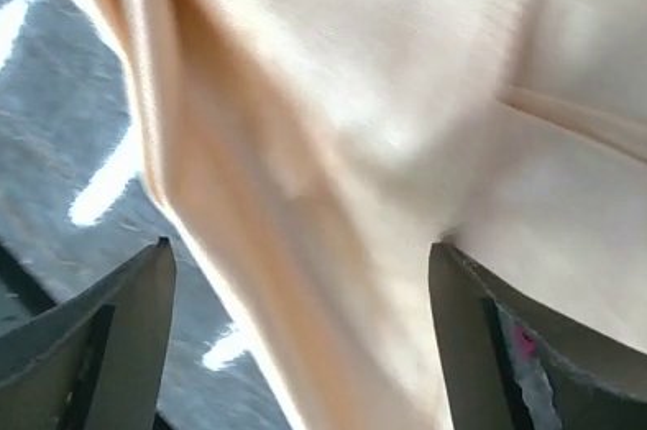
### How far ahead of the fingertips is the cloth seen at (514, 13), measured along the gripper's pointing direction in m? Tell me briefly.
0.037m more.

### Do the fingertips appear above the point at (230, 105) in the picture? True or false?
False.

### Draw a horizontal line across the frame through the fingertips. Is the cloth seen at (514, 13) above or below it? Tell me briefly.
In the frame, the cloth seen at (514, 13) is above the fingertips.

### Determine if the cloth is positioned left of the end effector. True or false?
false

